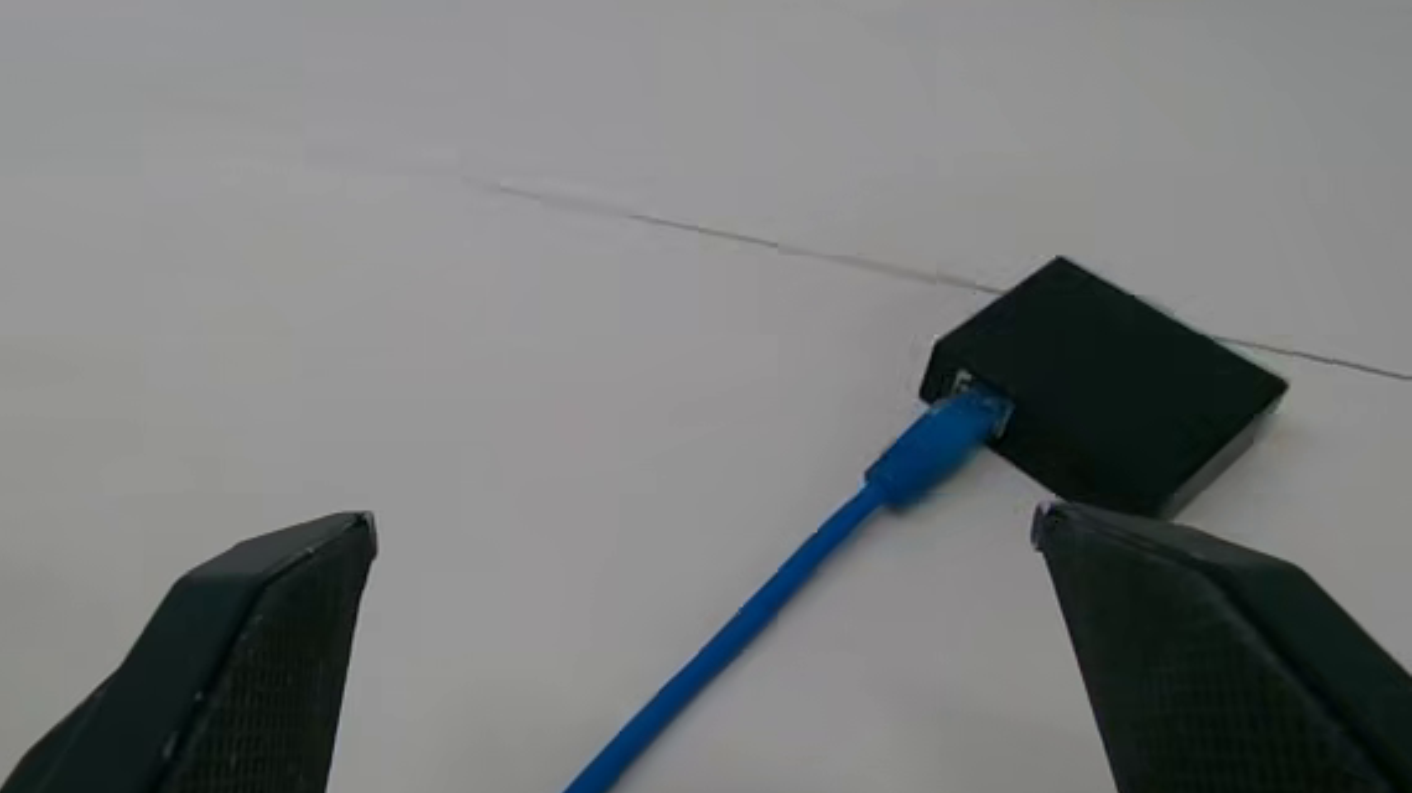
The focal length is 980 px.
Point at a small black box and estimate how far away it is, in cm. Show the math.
Location: (1133, 405)
Edge pixels: (970, 320), (1222, 467)
Size in the image = √((1222 − 970)² + (467 − 320)²) = 292 px
Real size ≈ 5.5 cm
Distance from the camera = focal length × real size / size in the image = 980 × 5.5 / 292 = 18.5 cm
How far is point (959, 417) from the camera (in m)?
0.19
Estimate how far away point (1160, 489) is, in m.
0.18
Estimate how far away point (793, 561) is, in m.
0.18
